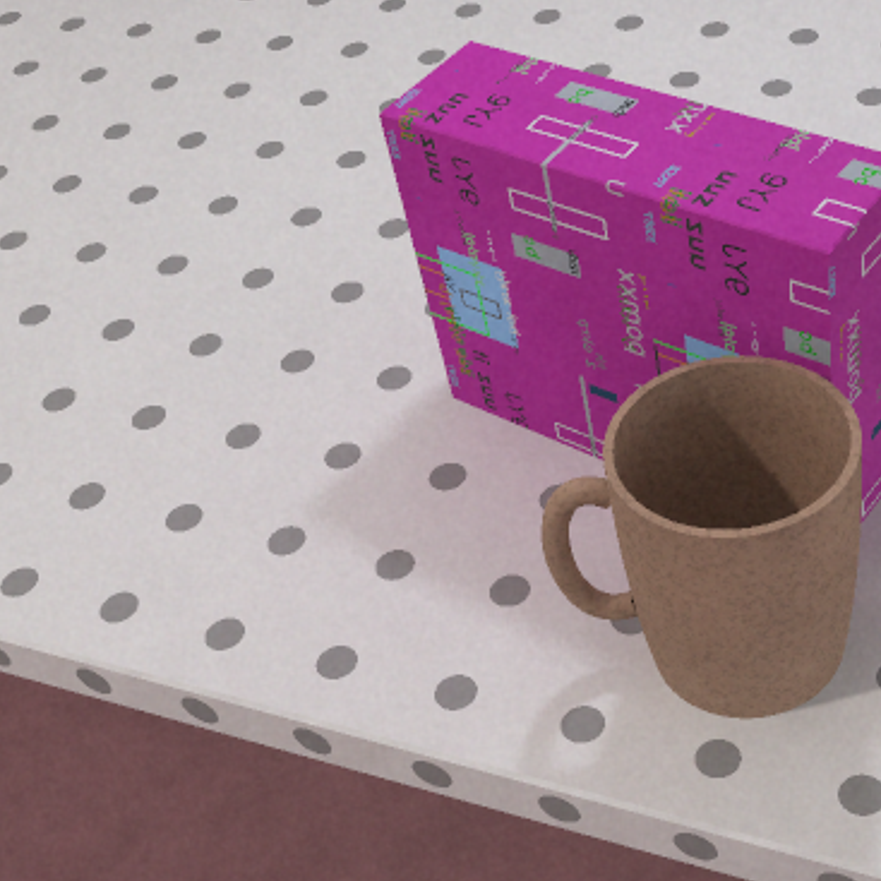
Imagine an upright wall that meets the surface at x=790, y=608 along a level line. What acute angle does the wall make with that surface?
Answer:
2 degrees
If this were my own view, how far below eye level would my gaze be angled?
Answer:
42 degrees
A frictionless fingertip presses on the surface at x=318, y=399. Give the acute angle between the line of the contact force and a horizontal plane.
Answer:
90 degrees
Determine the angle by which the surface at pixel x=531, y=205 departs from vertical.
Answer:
0 degrees
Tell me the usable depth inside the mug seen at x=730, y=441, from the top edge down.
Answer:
10 cm
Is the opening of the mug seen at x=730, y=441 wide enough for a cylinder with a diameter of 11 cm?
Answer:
no
